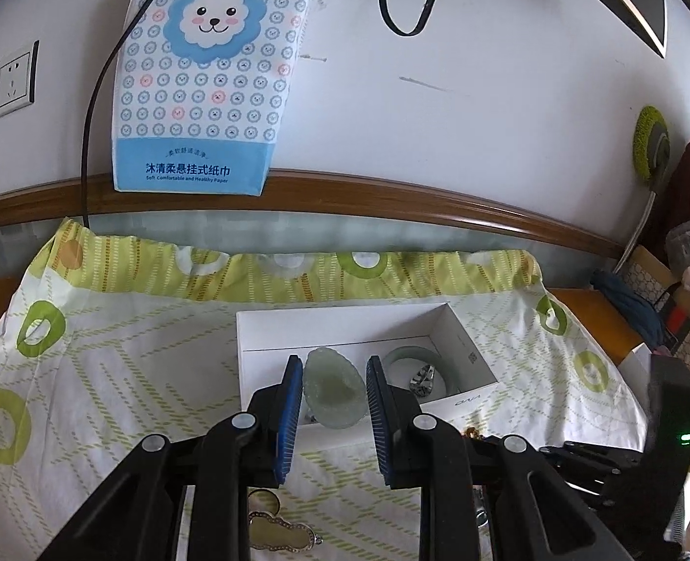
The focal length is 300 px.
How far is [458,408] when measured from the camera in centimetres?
20.1

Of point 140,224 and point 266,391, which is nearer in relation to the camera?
point 266,391

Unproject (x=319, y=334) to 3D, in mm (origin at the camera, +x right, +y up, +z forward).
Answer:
(-21, -44, 244)

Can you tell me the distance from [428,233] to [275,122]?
10.74 inches

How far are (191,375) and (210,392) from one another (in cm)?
2.3

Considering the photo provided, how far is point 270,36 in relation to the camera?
16.7 centimetres

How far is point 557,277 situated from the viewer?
52.7 centimetres

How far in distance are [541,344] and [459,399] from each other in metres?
0.206

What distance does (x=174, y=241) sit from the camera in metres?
0.312

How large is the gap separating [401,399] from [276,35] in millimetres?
245

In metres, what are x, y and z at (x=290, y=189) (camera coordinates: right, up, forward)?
(-0.055, 0.094, 0.299)

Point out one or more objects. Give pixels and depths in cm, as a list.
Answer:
- white box [333, 318]: 23.6 cm
- pale green jade pendant [333, 388]: 13.5 cm

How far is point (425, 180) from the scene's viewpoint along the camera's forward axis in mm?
365

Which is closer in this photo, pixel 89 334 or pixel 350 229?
pixel 89 334

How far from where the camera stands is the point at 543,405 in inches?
9.31

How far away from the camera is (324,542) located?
0.423 ft

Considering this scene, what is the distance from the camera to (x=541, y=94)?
0.311m

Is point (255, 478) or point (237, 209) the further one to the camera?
point (237, 209)
